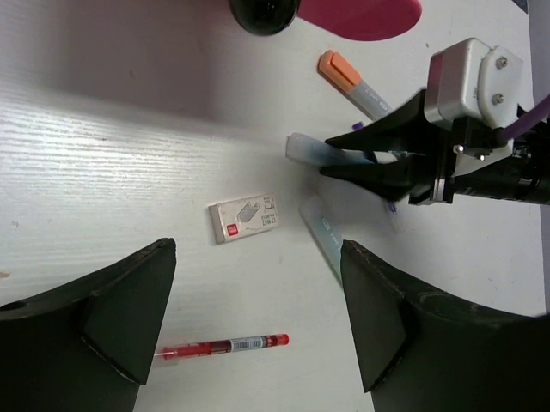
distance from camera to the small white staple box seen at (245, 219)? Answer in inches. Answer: 10.6 in.
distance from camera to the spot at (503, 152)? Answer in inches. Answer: 7.5 in.
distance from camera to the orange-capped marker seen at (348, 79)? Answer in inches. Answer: 13.6 in.
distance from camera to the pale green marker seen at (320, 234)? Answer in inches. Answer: 13.0 in.
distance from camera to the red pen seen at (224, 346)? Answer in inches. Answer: 10.4 in.
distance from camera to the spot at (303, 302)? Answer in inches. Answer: 12.5 in.
